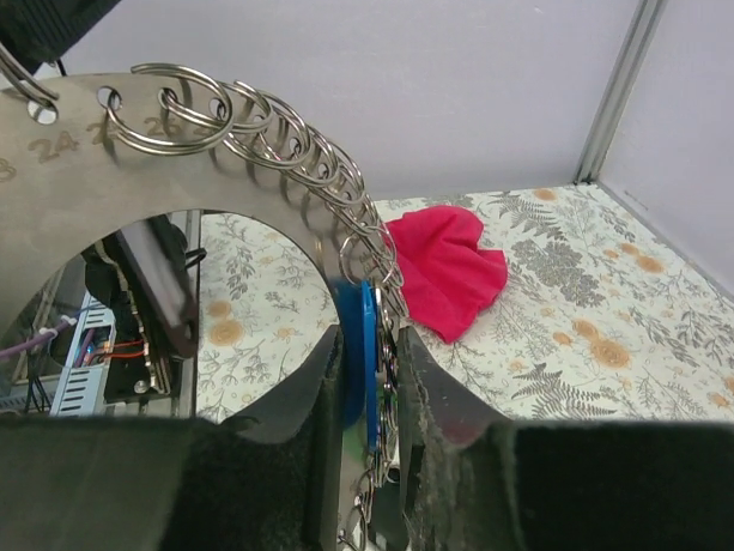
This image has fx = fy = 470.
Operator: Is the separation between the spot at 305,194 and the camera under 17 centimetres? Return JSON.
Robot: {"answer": true}
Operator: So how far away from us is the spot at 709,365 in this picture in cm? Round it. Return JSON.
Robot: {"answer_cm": 54}
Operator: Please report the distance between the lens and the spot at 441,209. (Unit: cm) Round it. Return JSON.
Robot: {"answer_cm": 62}
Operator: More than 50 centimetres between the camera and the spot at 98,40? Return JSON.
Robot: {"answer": true}
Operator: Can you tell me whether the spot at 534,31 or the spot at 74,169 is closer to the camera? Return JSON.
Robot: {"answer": "spot at 74,169"}
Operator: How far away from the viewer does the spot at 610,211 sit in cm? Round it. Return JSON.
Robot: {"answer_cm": 79}
